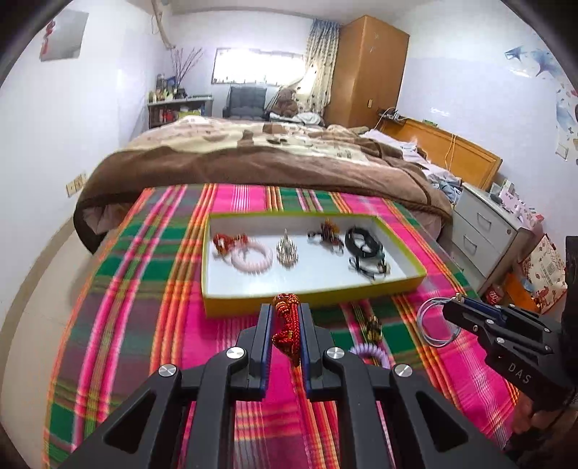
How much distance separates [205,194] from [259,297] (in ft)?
0.938

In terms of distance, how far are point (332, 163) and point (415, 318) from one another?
0.817m

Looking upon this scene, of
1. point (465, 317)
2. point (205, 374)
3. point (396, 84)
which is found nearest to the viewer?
point (205, 374)

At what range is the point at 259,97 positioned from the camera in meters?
2.239

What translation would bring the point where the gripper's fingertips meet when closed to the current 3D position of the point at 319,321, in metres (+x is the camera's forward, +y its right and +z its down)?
(0.092, 0.035, 0.038)

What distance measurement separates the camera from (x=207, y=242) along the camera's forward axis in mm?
271

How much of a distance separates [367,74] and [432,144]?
1.042 m

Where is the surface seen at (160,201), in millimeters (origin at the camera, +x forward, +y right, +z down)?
(353, -230, -94)

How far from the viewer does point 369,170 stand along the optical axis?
2.986ft

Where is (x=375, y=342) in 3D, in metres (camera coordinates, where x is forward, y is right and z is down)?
(0.209, 0.094, 0.096)

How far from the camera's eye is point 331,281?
268mm

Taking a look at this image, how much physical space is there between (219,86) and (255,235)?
114.63 inches

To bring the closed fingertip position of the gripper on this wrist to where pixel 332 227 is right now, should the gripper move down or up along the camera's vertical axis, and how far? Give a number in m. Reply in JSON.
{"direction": "up", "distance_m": 0.071}

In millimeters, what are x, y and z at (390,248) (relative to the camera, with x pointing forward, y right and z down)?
(334, 169, -7)

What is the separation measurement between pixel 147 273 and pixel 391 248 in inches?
14.02

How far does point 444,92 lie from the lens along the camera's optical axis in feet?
3.823

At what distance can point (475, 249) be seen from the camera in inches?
30.97

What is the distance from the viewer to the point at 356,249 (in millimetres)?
312

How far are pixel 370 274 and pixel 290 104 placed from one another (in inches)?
108.25

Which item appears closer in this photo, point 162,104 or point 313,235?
point 313,235

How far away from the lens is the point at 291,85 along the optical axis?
7.315 ft

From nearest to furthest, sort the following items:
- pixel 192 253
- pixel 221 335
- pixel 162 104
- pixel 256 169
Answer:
pixel 221 335 → pixel 192 253 → pixel 256 169 → pixel 162 104

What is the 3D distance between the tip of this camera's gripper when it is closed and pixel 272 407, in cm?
9.3

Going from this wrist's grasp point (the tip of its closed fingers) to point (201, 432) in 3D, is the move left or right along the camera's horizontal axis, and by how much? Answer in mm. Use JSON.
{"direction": "left", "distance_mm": 21}

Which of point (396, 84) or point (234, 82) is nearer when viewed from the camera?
point (396, 84)

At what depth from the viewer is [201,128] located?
1057 millimetres

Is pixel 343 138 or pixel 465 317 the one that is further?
pixel 343 138
